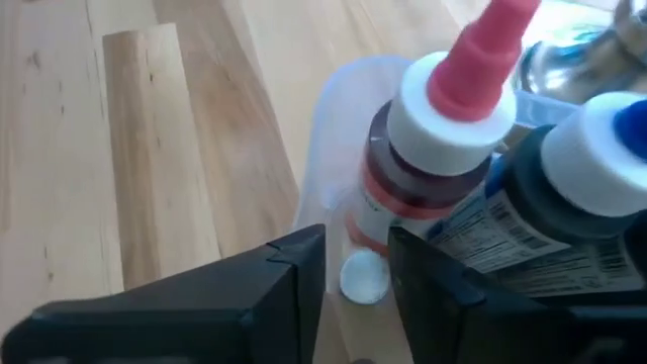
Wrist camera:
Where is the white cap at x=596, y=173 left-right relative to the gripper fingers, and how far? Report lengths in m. About 0.05 metres to the right, I think.
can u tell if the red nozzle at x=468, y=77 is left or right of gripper Pretty sure it's right.
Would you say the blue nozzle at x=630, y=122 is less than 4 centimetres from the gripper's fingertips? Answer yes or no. No
